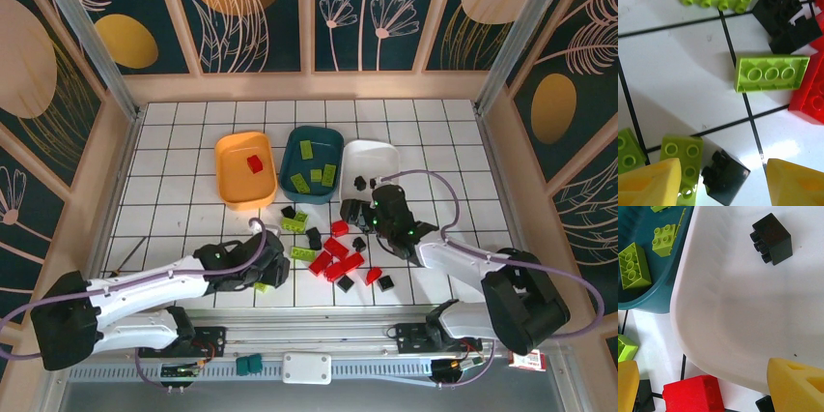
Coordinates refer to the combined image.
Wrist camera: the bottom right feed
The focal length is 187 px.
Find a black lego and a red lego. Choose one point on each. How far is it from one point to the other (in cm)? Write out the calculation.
Black lego: at (772, 238), depth ≈ 15.3 cm
Red lego: at (692, 395), depth ≈ 14.7 cm
Gap across the image ≈ 14.2 cm
Depth gap = 15.3 - 14.7 = 0.6 cm
Straight-line distance = √(gap across the image² + depth gap²) = √(14.2² + 0.6²) = 14.2 cm
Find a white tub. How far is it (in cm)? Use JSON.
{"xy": [745, 303], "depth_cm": 17.9}
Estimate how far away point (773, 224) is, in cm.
15.7
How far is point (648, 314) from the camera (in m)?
0.23
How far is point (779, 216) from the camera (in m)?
0.19
